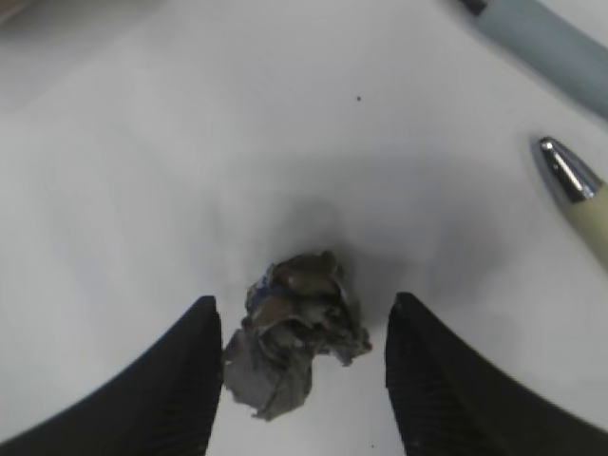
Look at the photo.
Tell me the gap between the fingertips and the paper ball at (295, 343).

1.2 centimeters

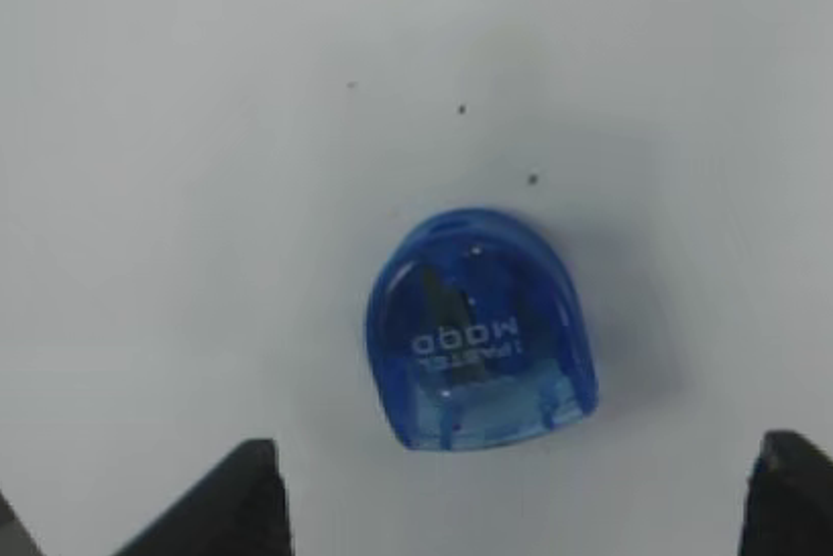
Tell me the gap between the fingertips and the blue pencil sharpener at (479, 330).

4.6 centimeters

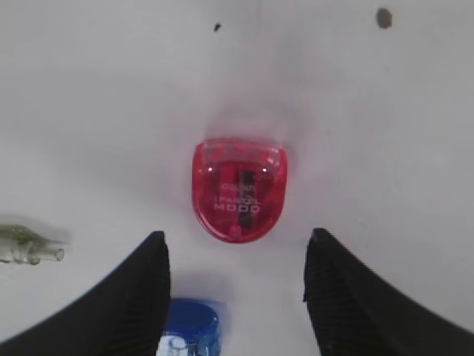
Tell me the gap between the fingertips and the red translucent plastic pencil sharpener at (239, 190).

2.2 centimeters

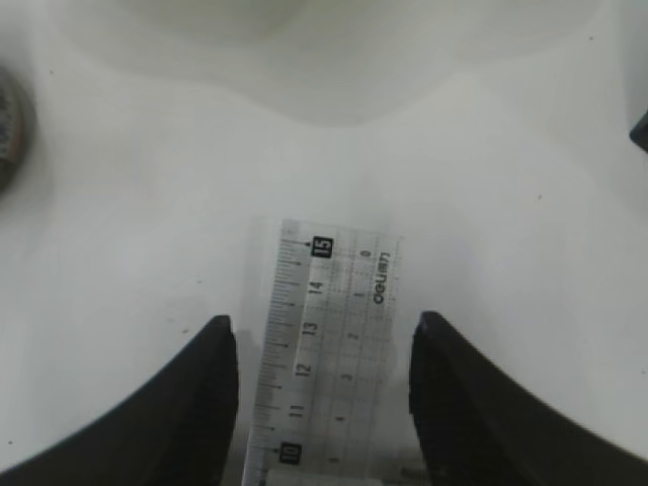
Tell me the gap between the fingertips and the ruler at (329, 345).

1.2 centimeters

